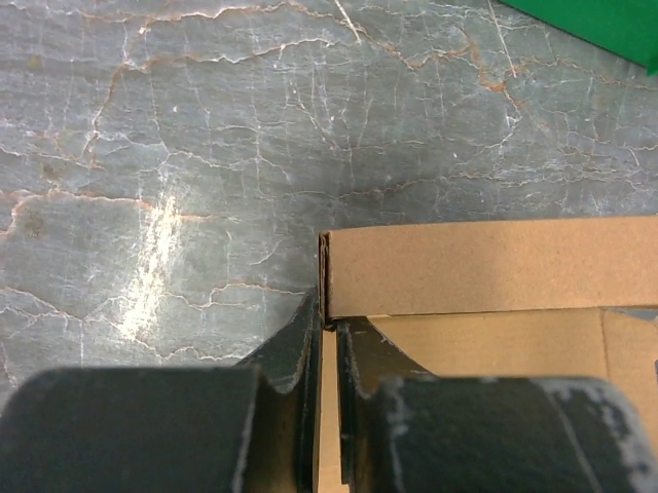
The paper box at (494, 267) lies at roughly 10.7 cm from the camera.
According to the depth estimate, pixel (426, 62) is 21.0 cm from the camera.
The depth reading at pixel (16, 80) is 17.2 cm.
